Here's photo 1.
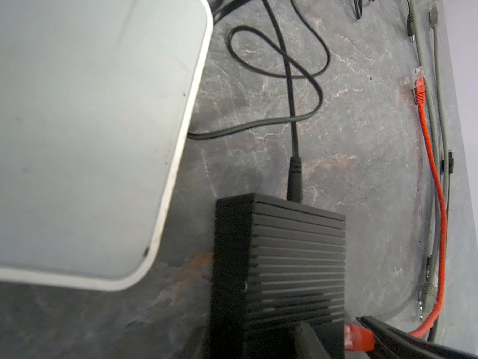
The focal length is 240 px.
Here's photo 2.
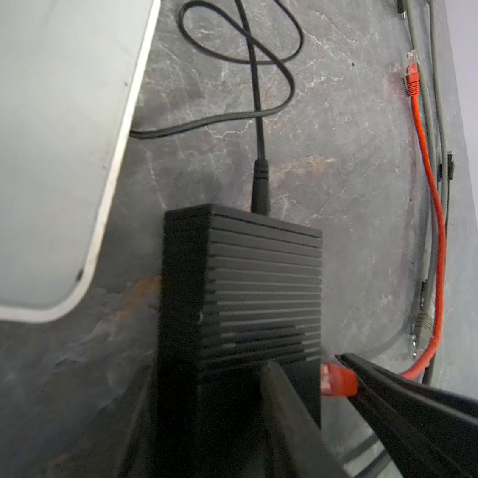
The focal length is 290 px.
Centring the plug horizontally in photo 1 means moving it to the left.
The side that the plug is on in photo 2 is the right.
